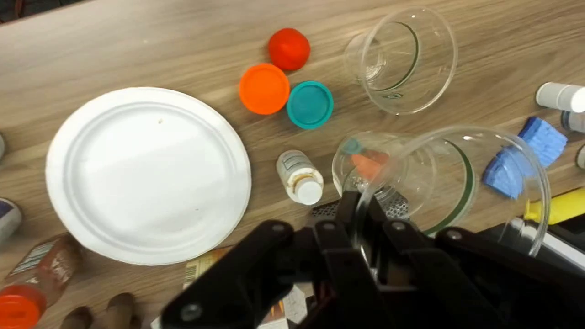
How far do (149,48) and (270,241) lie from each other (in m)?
0.320

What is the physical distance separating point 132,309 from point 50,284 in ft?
0.416

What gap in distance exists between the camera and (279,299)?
12.1 cm

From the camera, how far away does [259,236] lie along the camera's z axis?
118 mm

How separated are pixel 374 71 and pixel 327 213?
188 millimetres

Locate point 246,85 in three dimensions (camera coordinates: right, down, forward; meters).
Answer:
(-0.048, -0.082, 0.339)

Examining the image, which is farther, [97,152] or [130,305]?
[130,305]

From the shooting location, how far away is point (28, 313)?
12.30 inches

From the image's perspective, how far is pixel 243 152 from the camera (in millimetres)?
396

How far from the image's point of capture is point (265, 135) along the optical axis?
0.414m

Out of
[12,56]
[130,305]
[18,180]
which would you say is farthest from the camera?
[130,305]

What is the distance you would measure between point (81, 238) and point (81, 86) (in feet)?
0.563

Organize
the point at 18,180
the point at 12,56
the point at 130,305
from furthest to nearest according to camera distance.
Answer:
1. the point at 130,305
2. the point at 18,180
3. the point at 12,56

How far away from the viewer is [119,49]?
35.2 cm

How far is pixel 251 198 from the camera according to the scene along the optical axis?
43.8 centimetres

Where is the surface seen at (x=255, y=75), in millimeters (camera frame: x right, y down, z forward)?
(-39, -92, 337)

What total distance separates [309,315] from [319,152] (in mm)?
352

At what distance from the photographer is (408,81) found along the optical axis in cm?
42.6

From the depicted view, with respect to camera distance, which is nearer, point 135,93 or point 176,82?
point 135,93

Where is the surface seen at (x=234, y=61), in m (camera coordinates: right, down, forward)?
(-0.067, -0.119, 0.378)

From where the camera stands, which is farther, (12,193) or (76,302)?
(76,302)

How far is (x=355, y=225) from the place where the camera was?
129 millimetres

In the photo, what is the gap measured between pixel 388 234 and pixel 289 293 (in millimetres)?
42
